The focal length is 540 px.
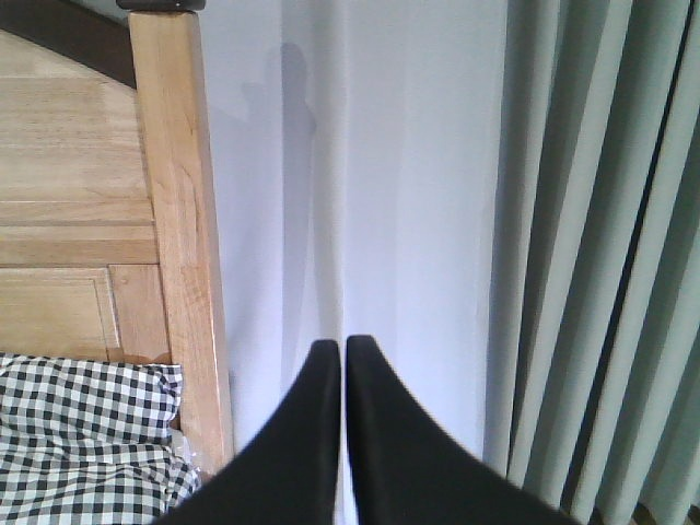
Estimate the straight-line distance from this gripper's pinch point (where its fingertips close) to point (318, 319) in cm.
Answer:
69.6

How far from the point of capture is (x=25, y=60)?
600 millimetres

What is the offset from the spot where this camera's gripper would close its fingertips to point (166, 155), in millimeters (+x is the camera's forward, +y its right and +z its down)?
(507, -198, -126)

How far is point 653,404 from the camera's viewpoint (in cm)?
102.0

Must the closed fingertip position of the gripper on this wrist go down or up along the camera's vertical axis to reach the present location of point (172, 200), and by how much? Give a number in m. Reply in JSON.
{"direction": "up", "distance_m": 0.076}

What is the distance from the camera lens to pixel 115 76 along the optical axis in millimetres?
605

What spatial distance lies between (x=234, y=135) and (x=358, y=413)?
2.346 ft

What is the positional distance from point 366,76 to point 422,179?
0.163 m

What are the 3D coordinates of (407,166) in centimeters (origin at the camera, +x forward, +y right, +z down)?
(76.6, 9.8, -10.2)

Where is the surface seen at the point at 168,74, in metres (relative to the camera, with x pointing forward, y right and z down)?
(0.596, -0.185, -0.179)

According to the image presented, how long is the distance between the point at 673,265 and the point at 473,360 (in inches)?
16.24

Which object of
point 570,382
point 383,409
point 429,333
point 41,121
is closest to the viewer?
point 383,409

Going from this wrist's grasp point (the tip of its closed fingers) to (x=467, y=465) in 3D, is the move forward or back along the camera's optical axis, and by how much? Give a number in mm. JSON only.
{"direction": "back", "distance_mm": 49}

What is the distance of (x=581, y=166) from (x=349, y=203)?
0.377 m

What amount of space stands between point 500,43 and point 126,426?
0.688 meters

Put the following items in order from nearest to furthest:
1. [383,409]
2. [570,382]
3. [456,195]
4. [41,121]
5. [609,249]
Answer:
[383,409]
[41,121]
[456,195]
[609,249]
[570,382]

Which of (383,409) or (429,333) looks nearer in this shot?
(383,409)

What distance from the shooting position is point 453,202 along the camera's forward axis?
0.772 metres

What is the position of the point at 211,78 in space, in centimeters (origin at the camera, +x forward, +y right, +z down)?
(74.0, -17.2, -21.9)

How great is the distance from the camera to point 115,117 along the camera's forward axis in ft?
2.042

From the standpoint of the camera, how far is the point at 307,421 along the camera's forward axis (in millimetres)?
83

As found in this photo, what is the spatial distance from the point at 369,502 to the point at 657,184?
91.3 centimetres

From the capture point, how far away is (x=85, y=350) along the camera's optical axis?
73.0cm

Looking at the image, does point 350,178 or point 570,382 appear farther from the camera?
point 570,382

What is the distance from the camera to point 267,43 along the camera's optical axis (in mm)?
725

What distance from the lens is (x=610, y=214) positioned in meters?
0.882

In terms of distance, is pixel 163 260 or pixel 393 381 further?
pixel 163 260
